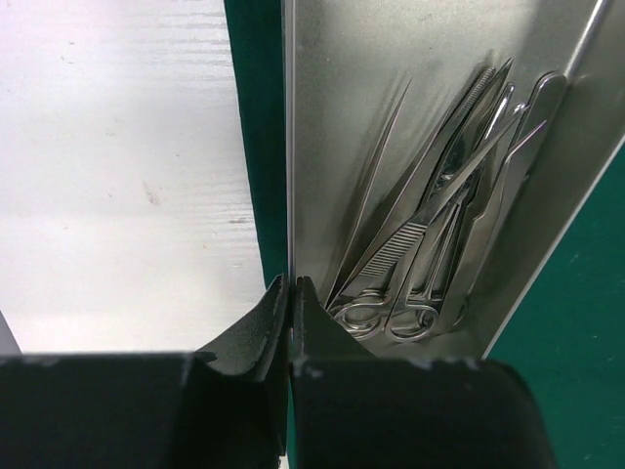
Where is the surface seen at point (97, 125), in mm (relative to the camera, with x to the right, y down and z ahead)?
(-91, -49, 163)

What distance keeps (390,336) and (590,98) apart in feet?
0.427

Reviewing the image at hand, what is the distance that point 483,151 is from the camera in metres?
0.154

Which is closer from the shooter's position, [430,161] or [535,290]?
[430,161]

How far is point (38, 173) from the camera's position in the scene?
17.2cm

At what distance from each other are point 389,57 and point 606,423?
0.283 meters

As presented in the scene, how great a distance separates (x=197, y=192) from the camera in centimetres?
17.8

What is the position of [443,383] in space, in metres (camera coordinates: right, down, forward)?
(0.011, 0.012, 0.032)

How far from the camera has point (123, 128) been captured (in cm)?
16.4

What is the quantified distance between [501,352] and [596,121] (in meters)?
0.138

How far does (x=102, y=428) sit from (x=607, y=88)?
6.92 inches

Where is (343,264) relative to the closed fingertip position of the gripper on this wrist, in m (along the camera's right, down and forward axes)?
(0.020, -0.005, 0.030)

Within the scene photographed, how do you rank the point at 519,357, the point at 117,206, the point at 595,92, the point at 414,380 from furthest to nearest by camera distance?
the point at 519,357
the point at 117,206
the point at 595,92
the point at 414,380

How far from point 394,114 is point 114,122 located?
117 mm

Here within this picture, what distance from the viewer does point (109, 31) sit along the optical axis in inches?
5.75

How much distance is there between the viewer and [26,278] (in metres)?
0.200

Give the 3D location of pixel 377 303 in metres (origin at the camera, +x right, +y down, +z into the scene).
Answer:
(0.032, 0.031, 0.186)

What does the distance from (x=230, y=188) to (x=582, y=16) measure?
15.0 centimetres

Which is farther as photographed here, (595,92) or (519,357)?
(519,357)

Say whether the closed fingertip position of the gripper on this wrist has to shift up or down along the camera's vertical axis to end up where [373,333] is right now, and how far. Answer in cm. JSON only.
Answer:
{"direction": "down", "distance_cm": 3.0}

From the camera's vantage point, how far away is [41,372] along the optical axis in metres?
0.033

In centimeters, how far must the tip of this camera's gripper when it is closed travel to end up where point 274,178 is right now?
5.0

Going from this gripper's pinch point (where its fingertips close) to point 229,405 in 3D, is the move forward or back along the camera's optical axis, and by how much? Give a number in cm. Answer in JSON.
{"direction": "back", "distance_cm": 10.3}

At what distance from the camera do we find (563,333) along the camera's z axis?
21.8 centimetres

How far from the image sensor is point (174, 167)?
0.564 feet

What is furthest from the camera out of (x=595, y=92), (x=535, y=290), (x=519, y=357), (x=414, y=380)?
(x=519, y=357)

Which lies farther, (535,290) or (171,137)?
(535,290)
